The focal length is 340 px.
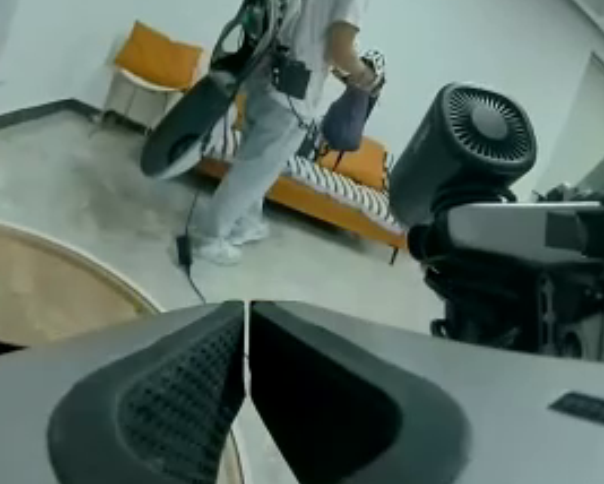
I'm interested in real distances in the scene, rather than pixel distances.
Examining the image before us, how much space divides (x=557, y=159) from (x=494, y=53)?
4.547 ft

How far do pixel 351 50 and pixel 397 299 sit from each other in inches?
57.19

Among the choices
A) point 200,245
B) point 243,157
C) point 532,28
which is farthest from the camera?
point 532,28

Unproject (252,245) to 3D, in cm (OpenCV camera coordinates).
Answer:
(-25.2, 2.2, 178.0)

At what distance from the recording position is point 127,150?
191.3 centimetres

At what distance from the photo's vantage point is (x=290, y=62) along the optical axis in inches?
39.84

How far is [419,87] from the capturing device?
247.3cm

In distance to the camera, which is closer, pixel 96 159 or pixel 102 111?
pixel 96 159

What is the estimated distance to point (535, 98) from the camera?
2.726m

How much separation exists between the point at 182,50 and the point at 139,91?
1.485ft

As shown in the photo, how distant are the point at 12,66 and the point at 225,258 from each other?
4.557 ft

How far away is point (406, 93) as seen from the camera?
2.480m

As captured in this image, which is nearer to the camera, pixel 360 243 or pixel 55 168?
pixel 55 168

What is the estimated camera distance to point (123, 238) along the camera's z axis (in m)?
1.270

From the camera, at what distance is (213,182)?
2141 mm

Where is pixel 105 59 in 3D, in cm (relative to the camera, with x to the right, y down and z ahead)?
(-137.2, -120.8, 188.2)

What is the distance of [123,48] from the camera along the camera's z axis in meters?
1.716

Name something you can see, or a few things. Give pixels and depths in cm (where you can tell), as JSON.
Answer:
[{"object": "orange sofa", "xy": [369, 168], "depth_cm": 248.1}, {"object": "dryer", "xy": [469, 150]}]
